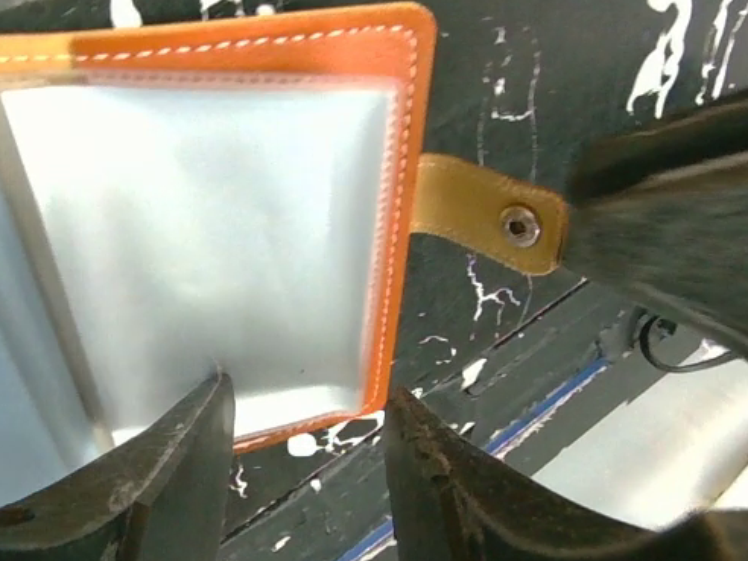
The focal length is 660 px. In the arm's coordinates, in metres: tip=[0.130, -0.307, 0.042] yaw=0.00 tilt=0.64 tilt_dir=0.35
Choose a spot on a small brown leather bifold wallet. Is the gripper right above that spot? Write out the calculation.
Small brown leather bifold wallet: pixel (19, 227)
Going straight down, the gripper lands at: (292, 380)
Error right in the image ≈ -0.045 m
Error up in the image ≈ 0.049 m
Image right, in the arm's axes = (cos(yaw), sin(yaw)) = (cos(0.00), sin(0.00)) = (1.000, 0.000)
Image up, in the arm's axes = (-sin(yaw), cos(yaw)) = (0.000, 1.000)
Move = error right × image right + error up × image up = -0.045 × (1.000, 0.000) + 0.049 × (0.000, 1.000) = (-0.045, 0.049) m
Target = tip + move = (0.130, -0.307) + (-0.045, 0.049) = (0.085, -0.258) m
Distance to move = √((-0.045)² + 0.049²) = 0.067 m
Lined up (within 0.02 m)? 0.067 ≥ 0.02, so no
